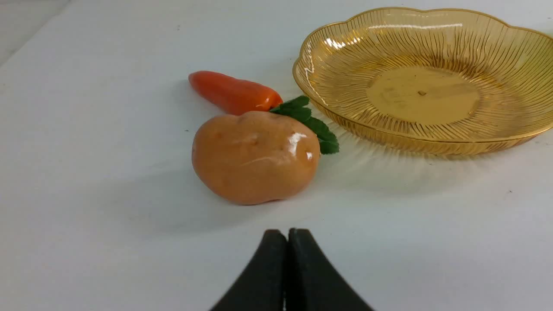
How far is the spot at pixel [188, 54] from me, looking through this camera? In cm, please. ~49.7 cm.
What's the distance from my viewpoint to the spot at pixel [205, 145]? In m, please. ~0.265 m.
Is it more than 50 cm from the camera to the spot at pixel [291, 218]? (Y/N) N.
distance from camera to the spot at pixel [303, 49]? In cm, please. ~39.6 cm.
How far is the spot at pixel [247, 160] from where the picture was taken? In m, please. ~0.254 m.
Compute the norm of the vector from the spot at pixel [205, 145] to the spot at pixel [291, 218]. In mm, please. ~80 mm.
